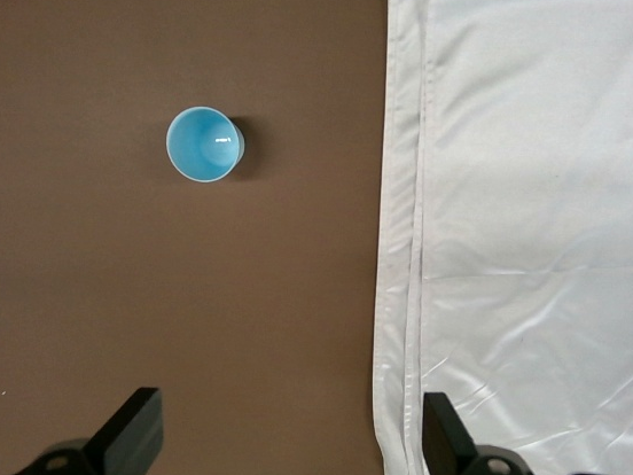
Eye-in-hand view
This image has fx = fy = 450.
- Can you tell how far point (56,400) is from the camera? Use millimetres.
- roughly 617 millimetres
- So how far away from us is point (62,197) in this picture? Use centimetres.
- roughly 55.9 centimetres
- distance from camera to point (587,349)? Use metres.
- roughly 0.575 metres
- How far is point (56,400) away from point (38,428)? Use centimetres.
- roughly 5.5 centimetres
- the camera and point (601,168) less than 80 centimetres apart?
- yep
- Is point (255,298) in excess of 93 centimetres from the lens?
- nope
